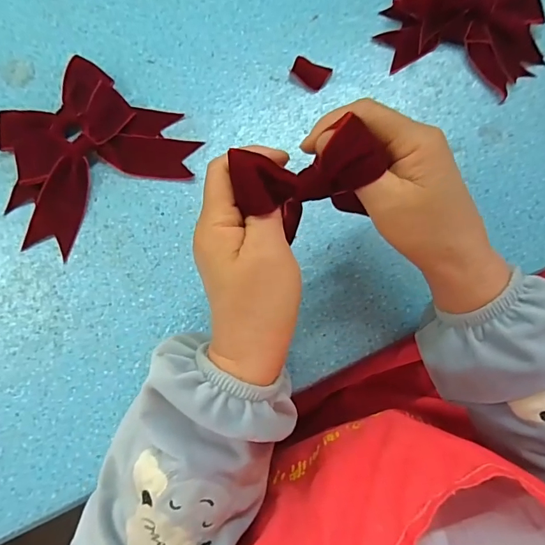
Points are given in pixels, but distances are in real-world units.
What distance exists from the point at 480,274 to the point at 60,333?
0.318m

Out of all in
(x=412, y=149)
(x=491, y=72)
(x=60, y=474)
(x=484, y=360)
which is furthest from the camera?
(x=491, y=72)

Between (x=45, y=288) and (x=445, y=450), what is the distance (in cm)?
32.4

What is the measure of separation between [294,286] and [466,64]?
0.296 meters

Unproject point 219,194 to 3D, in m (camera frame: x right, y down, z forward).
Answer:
(-0.029, -0.043, 0.240)

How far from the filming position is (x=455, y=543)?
0.219 meters

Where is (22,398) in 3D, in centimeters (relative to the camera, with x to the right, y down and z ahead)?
(-19.8, 10.0, 35.7)

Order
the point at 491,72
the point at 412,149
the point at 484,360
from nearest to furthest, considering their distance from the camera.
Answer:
1. the point at 412,149
2. the point at 484,360
3. the point at 491,72

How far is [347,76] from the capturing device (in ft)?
1.280

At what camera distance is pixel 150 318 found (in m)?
0.362

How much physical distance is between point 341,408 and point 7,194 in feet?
1.205

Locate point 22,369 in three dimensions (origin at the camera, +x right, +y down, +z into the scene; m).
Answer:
(-0.200, 0.077, 0.360)

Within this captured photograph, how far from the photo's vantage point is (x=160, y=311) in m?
0.362

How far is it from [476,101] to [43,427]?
458 millimetres

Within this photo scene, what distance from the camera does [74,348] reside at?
0.360 metres

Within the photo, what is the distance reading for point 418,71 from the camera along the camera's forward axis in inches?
15.36

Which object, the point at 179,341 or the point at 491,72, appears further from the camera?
the point at 491,72

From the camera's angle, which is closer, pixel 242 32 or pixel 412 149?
pixel 412 149

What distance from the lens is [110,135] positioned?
1.242 ft

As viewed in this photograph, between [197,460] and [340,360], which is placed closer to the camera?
[197,460]

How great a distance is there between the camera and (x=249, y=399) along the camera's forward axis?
9.66 inches

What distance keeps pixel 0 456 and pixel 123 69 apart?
1.116 ft

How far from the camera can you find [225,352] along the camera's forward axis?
249mm
